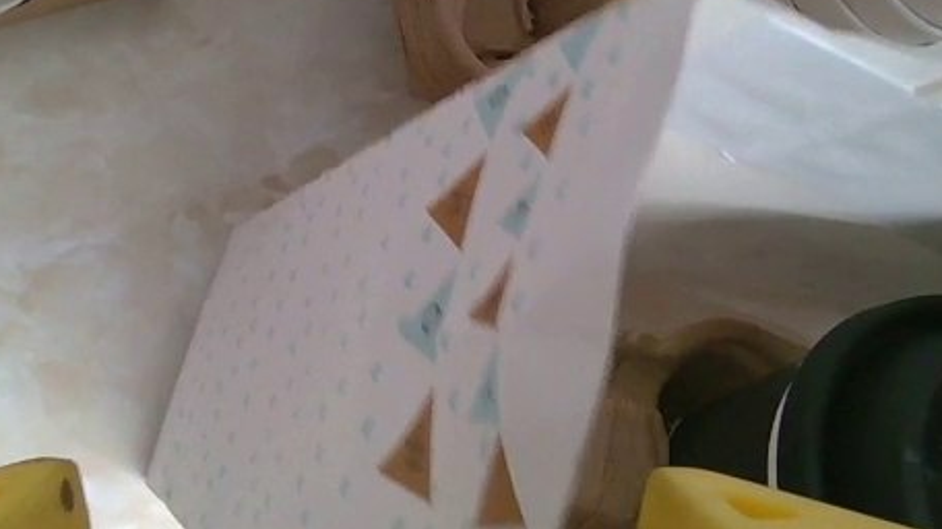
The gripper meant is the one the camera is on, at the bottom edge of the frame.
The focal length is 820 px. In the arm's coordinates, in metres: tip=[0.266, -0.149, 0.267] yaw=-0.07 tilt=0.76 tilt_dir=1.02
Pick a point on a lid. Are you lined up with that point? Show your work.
Lid: pixel (930, 418)
Going straight down, the gripper lands at: (109, 410)
Error right in the image ≈ 0.115 m
Error up in the image ≈ 0.007 m
Image right, in the arm's axes = (cos(yaw), sin(yaw)) = (cos(-0.07), sin(-0.07)) = (0.998, -0.070)
Image up, in the arm's axes = (-sin(yaw), cos(yaw)) = (0.070, 0.998)
Move = error right × image right + error up × image up = 0.115 × (0.998, -0.070) + 0.007 × (0.070, 0.998) = (0.115, -0.001) m
Target = tip + move = (0.266, -0.149) + (0.115, -0.001) = (0.381, -0.150) m
Distance to move = √(0.115² + (-0.001)²) = 0.115 m
Lined up (within 0.02 m)? 0.115 ≥ 0.02, so no
